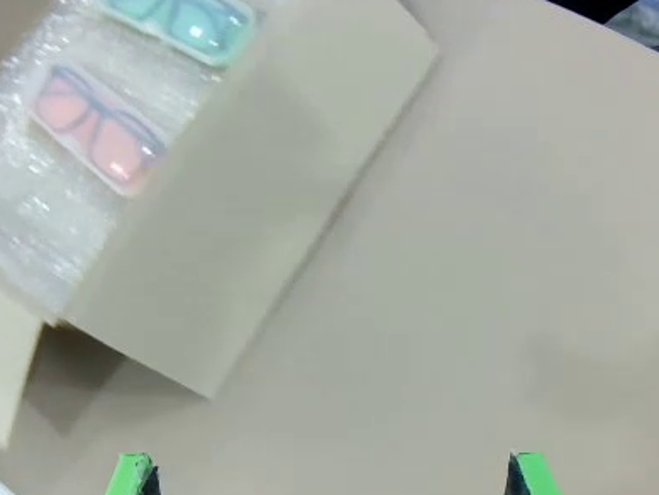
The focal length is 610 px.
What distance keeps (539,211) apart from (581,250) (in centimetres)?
4.4

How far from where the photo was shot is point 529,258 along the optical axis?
1.430ft

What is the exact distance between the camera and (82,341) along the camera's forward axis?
1.537ft

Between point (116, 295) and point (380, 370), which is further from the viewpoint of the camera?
point (380, 370)

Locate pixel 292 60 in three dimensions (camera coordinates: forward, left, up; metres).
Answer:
(0.396, 0.026, 0.125)

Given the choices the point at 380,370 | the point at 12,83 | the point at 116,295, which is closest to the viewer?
the point at 116,295

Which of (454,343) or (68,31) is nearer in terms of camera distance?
(454,343)

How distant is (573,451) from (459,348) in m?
0.111

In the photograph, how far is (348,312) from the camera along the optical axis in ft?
1.451

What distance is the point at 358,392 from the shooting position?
424mm

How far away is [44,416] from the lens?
45.5 centimetres

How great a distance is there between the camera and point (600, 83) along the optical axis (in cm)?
47.3

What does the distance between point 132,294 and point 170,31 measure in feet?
0.794

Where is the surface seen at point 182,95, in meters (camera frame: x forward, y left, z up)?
(0.481, 0.120, 0.124)

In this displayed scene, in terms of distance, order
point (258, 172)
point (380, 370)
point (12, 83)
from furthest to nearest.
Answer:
point (12, 83) → point (380, 370) → point (258, 172)

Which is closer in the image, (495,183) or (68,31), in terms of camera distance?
(495,183)

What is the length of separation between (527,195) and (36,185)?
390mm

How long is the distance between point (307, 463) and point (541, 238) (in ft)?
0.782

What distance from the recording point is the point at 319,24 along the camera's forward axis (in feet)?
1.320

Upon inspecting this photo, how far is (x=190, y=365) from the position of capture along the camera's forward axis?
1.317 feet

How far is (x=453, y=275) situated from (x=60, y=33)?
1.314 feet

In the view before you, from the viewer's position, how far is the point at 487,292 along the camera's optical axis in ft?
1.419

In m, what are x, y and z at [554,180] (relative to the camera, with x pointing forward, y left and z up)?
(0.452, -0.173, 0.055)
